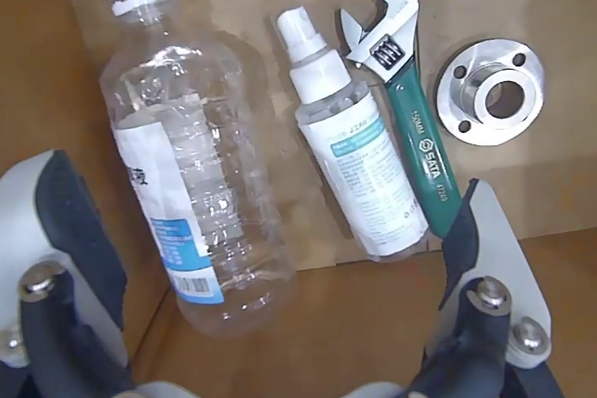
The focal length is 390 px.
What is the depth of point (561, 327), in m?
0.18
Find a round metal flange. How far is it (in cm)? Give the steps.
Location: (492, 87)
Opposite edges: (436, 92), (543, 92)
Apparent size = 543 - 436 = 107 px
Real size: about 5.4 cm
Depth = focal length * real size / apparent size = 390 * 5.4 / 107 = 19.7 cm
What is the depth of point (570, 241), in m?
0.23
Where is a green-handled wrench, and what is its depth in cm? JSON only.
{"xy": [384, 48], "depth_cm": 19.6}
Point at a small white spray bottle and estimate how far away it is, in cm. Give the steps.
Location: (341, 122)
Opposite edges: (286, 11), (407, 254)
Apparent size = sqrt((407 - 286)^2 + (254 - 11)^2) = 271 px
Real size: about 13.6 cm
Depth = focal length * real size / apparent size = 390 * 13.6 / 271 = 19.6 cm
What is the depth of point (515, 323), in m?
0.08
